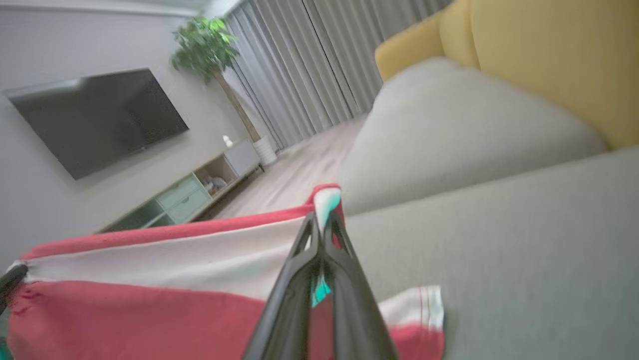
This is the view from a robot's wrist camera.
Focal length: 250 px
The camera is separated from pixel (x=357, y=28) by 3.07 m.
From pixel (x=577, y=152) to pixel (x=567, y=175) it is 0.20 m.
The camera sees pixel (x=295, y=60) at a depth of 3.46 m.
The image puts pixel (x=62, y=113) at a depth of 1.79 m.
